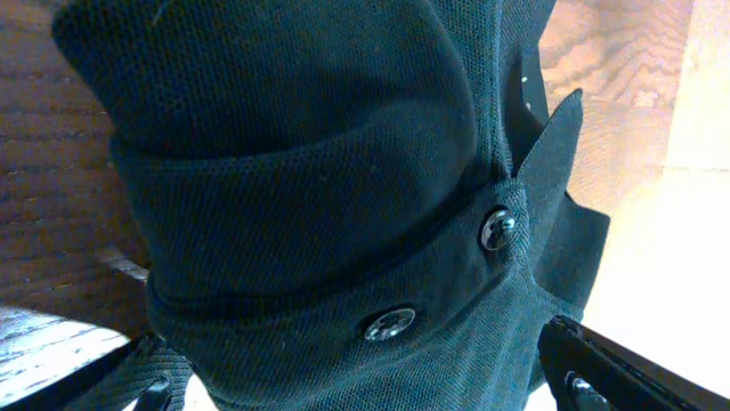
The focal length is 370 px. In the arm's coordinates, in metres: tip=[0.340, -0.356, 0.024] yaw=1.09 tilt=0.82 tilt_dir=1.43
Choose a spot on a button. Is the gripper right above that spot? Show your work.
Button: pixel (394, 321)
Where the gripper would land: (364, 337)
Offset right in the image ≈ -0.006 m (as if seen from straight overhead; perspective puts the point's pixel right of the landing spot)
Offset up in the image ≈ 0.012 m
Image right, in the arm's axes = (cos(yaw), sin(yaw)) = (cos(1.09), sin(1.09)) = (0.462, 0.887)
Image up, in the arm's axes = (-sin(yaw), cos(yaw)) = (-0.887, 0.462)
Move = offset right * image right + offset up * image up = -0.006 * (0.462, 0.887) + 0.012 * (-0.887, 0.462) = (-0.013, 0.000) m
Target = tip + move = (0.340, -0.356) + (-0.013, 0.000) = (0.327, -0.356) m
Length of the move = sqrt((-0.013)^2 + 0.000^2) = 0.013 m
Lined up (within 0.02 m)? 0.013 < 0.02, so yes
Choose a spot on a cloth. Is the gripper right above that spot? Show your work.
Cloth: pixel (331, 137)
Where the gripper would land: (364, 337)
Offset right in the image ≈ -0.018 m
Offset up in the image ≈ 0.050 m
Image right, in the arm's axes = (cos(yaw), sin(yaw)) = (cos(1.09), sin(1.09)) = (0.462, 0.887)
Image up, in the arm's axes = (-sin(yaw), cos(yaw)) = (-0.887, 0.462)
Move = offset right * image right + offset up * image up = -0.018 * (0.462, 0.887) + 0.050 * (-0.887, 0.462) = (-0.053, 0.007) m
Target = tip + move = (0.340, -0.356) + (-0.053, 0.007) = (0.287, -0.349) m
Length of the move = sqrt((-0.053)^2 + 0.007^2) = 0.053 m
Lined up (within 0.02 m)? 0.053 >= 0.02, so no
